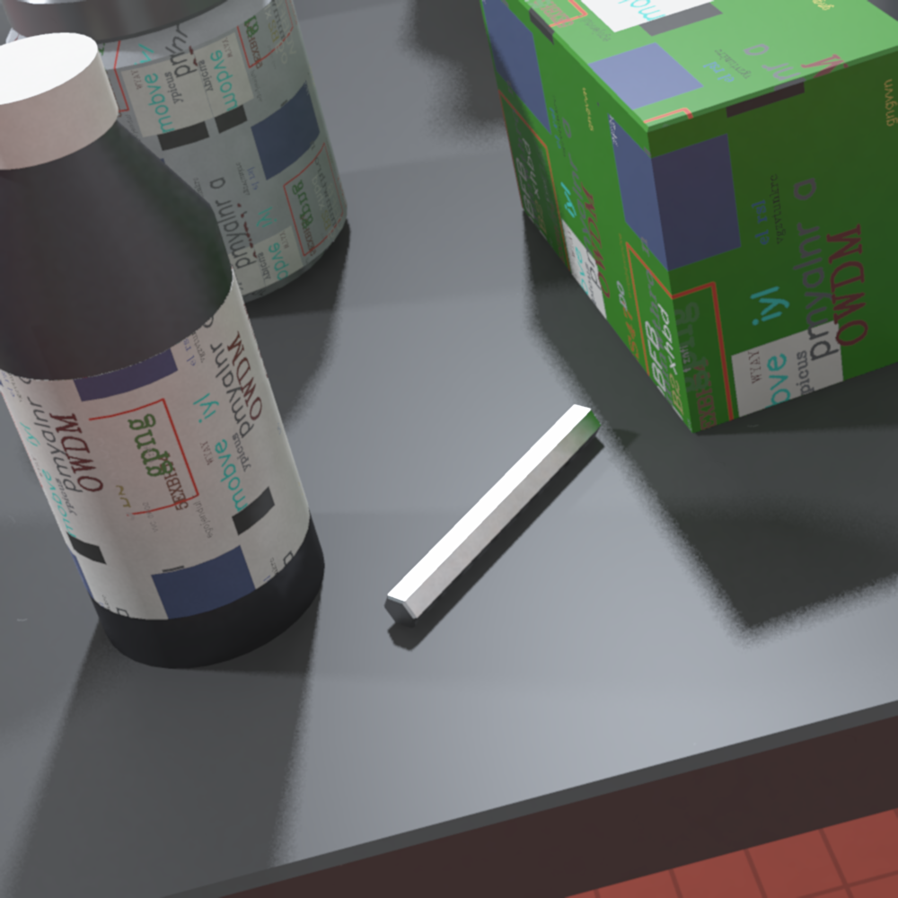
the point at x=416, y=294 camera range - 0.497 m.
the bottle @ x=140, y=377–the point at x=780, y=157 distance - 0.147 m.
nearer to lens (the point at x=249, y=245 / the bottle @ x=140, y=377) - The bottle @ x=140, y=377.
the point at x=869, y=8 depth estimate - 0.397 m.
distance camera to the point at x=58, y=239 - 0.333 m.
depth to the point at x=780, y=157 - 0.385 m.
